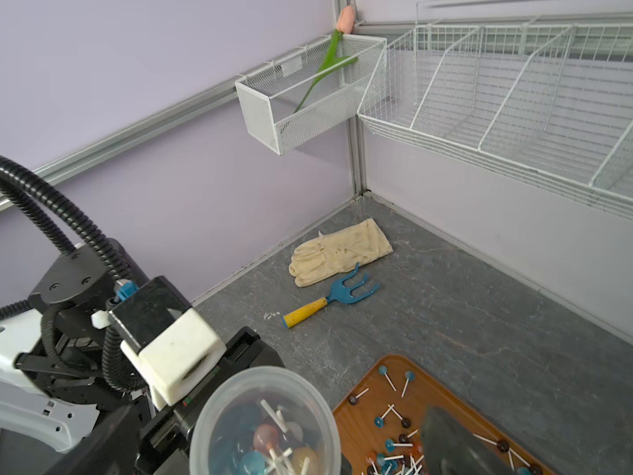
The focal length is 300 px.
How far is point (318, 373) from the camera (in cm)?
55.7
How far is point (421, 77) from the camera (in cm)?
55.9
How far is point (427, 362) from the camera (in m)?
0.521
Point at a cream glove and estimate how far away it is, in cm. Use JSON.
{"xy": [326, 256], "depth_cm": 73.6}
